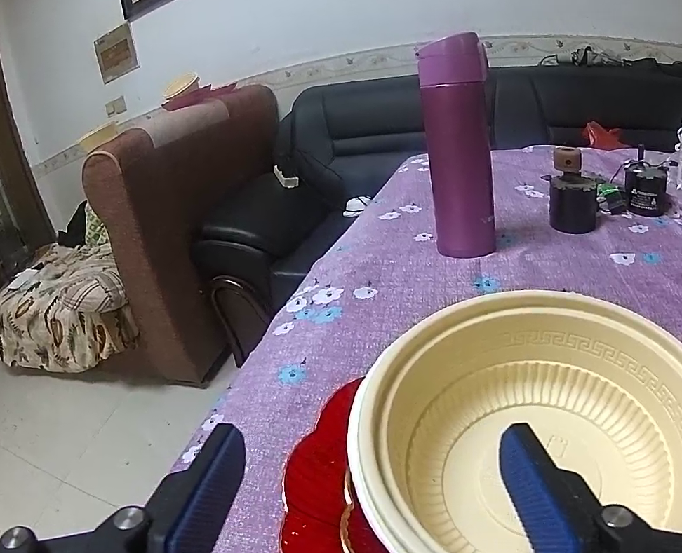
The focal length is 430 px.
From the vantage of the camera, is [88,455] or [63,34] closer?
[88,455]

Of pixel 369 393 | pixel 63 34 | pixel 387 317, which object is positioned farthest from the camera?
pixel 63 34

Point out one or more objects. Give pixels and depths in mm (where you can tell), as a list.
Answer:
- tall purple flask (459, 143): 392 mm
- red plate (319, 486): 195 mm
- cream plastic bowl (551, 439)

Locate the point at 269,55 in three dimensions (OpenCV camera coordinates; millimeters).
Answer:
(-347, -1044, 1822)

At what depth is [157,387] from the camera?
1.572 metres

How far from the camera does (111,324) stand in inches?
56.06

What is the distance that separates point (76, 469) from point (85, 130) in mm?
2091

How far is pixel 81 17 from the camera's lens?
191.7 cm

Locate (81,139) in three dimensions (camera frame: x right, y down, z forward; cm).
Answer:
(-78.9, -42.8, 109.4)

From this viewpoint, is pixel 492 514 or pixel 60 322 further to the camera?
pixel 60 322

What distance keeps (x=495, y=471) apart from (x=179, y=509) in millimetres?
140

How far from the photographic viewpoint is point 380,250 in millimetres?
470

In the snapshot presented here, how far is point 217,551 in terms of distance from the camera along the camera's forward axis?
0.195 m

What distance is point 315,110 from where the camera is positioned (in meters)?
1.680

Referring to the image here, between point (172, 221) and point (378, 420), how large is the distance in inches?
52.36

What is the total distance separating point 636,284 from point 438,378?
281mm

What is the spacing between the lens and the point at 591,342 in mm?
176

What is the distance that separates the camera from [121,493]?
1134 millimetres
